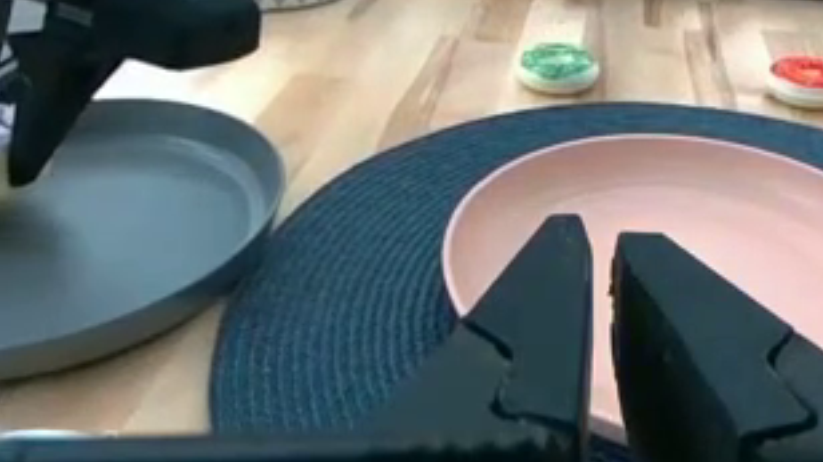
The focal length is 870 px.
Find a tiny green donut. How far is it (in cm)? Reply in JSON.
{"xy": [557, 62], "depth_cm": 59.1}
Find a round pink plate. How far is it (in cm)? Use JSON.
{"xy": [786, 231], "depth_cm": 39.6}
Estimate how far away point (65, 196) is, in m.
0.423
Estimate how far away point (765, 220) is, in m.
0.403
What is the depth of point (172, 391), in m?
0.319
